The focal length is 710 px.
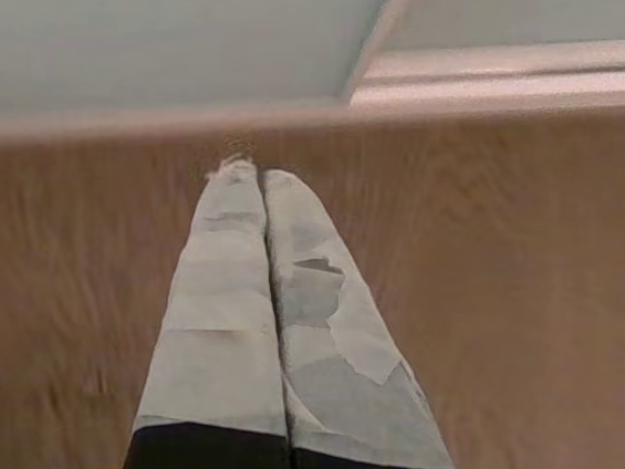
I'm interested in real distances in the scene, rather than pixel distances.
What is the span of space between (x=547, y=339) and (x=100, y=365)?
1.639 ft

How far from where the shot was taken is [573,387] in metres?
0.84

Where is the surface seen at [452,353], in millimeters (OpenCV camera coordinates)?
(151, 132, 829)

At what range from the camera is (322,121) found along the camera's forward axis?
778mm

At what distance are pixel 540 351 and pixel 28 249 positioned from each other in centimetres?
58.8

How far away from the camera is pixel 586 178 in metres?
0.85

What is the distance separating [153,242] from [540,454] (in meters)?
0.49

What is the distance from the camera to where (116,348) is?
0.79 m

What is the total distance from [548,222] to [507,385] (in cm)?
18.6

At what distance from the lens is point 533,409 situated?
2.731ft

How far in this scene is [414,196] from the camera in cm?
83.2

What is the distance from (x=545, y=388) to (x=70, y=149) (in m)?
0.60

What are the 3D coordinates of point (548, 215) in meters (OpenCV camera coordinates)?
(0.256, -0.022, 0.845)

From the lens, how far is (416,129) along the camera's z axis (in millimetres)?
834

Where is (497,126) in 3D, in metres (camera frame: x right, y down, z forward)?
(0.202, -0.122, 0.842)

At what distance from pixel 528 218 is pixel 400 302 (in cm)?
16.9

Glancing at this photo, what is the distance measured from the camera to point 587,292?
0.84 meters

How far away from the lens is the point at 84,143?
2.610 feet
